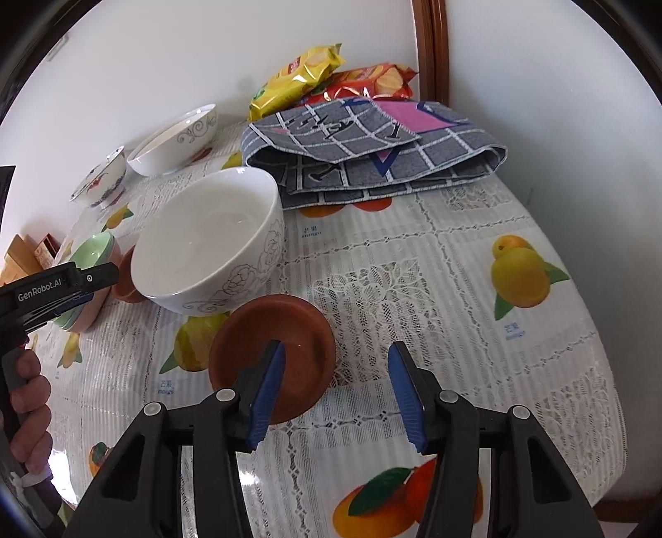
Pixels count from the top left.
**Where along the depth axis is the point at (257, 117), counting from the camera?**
36.8 cm

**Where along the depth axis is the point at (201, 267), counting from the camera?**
18.7 cm

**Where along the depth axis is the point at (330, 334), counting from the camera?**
12.5 cm

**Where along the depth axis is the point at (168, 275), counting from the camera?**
16.7 cm

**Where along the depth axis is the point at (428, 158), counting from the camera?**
20.5 cm

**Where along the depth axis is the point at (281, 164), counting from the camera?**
23.2 cm

